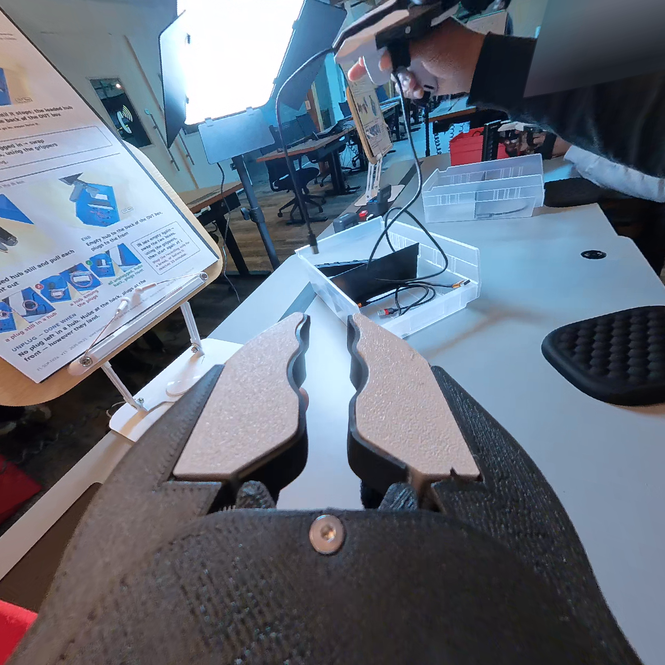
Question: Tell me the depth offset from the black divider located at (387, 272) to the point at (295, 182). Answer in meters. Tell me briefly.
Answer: Just about 0.20 metres.

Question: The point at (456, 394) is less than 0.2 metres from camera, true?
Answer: Yes

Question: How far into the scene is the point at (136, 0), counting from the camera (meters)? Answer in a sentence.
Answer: Its depth is about 4.01 metres.

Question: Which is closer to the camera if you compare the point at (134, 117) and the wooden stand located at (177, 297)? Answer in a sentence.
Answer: The wooden stand located at (177, 297) is closest.

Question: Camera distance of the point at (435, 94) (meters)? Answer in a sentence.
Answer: That's 0.41 metres.

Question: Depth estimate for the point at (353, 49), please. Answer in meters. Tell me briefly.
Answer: Around 0.35 metres.

